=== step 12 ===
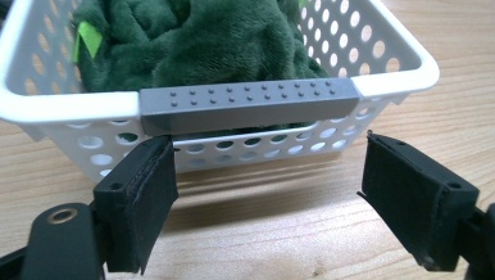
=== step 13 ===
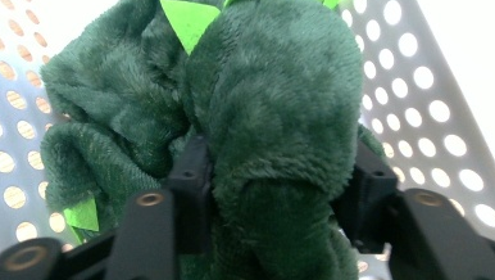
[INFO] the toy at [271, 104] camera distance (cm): 5.6
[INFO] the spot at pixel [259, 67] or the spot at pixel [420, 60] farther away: spot at pixel [420, 60]
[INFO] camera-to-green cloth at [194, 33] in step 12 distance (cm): 10.9
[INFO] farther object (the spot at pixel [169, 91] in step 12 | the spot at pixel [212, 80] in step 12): spot at pixel [212, 80] in step 12
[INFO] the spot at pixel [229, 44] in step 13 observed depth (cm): 6.8
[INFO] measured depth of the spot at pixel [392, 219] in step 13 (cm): 7.1
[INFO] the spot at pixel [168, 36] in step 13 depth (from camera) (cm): 9.7
